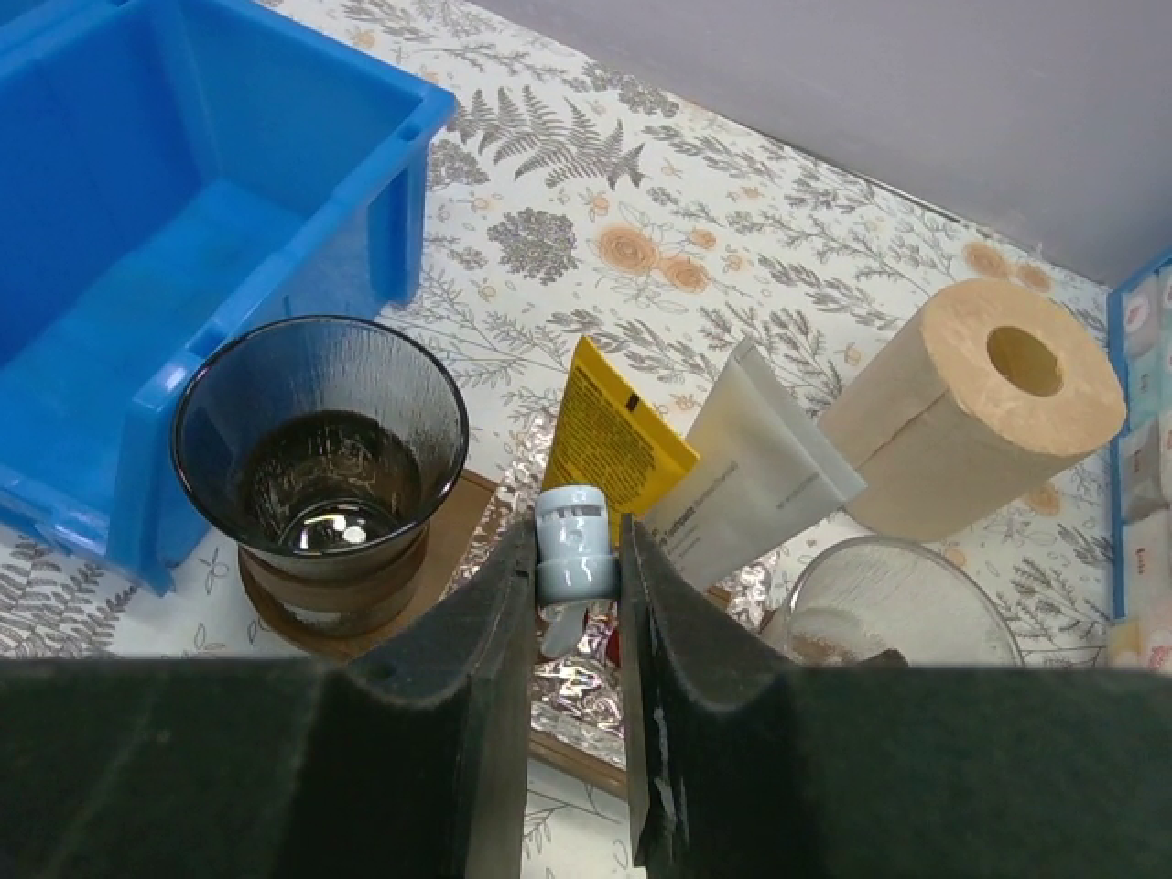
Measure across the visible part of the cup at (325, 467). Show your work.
Actual span ≈ 7.8 cm
Edges: (178, 408), (435, 512)
Span in pixels = sqrt((435 - 178)^2 + (512 - 408)^2) = 277 px
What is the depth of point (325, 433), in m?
0.26
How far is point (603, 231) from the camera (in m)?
0.47
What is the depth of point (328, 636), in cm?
28.2
